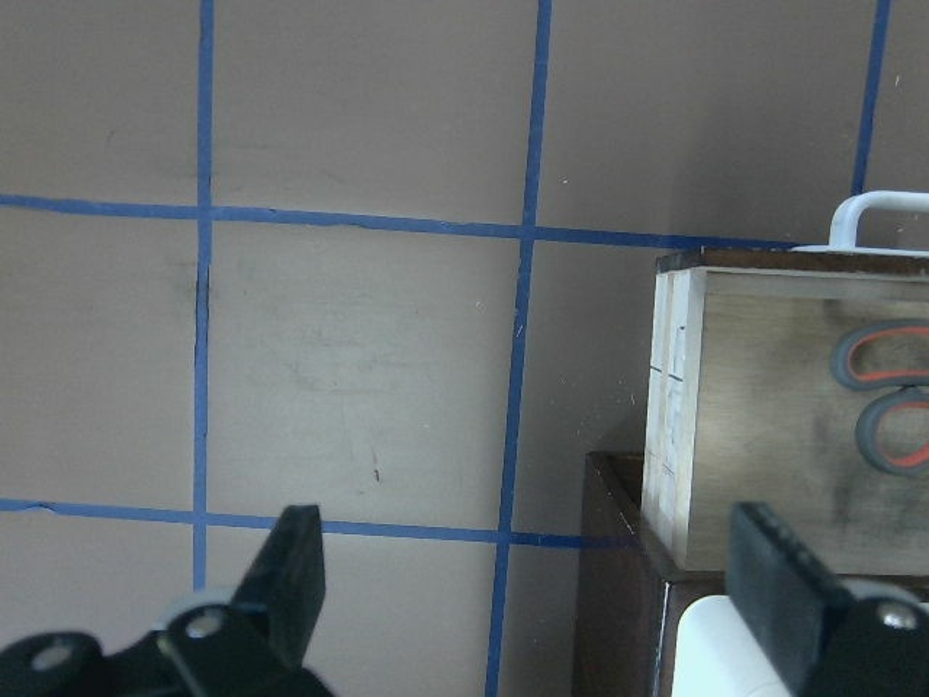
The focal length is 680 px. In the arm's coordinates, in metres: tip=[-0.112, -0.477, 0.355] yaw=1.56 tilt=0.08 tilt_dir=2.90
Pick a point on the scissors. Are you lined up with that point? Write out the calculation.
Scissors: at (857, 371)
Spot straight below the gripper: (493, 339)
Gap right in the image ≈ 0.208 m
Gap up in the image ≈ -0.007 m
Image right, in the arm's axes = (cos(yaw), sin(yaw)) = (cos(1.56), sin(1.56)) = (0.011, 1.000)
Image up, in the arm's axes = (-sin(yaw), cos(yaw)) = (-1.000, 0.011)
Move = gap right · image right + gap up · image up = 0.208 · (0.011, 1.000) + (-0.007) · (-1.000, 0.011) = (0.009, 0.208) m
Goal = tip + move = (-0.112, -0.477) + (0.009, 0.208) = (-0.103, -0.269) m
Length of the move = √(0.009² + 0.208²) = 0.208 m
Lined up (within 0.02 m)? 0.208 ≥ 0.02, so no
